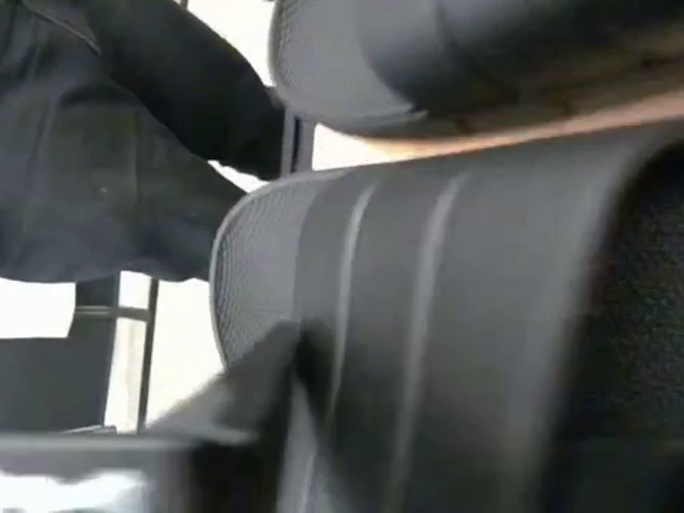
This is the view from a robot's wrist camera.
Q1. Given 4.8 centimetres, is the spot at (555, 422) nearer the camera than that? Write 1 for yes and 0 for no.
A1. 0

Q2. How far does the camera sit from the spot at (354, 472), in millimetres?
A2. 88 millimetres

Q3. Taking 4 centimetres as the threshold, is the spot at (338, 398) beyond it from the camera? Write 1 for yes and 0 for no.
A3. 1

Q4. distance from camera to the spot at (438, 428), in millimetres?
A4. 77 millimetres

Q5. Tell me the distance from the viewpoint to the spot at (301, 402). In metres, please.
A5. 0.095 metres

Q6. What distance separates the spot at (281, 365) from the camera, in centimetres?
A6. 7.8 centimetres

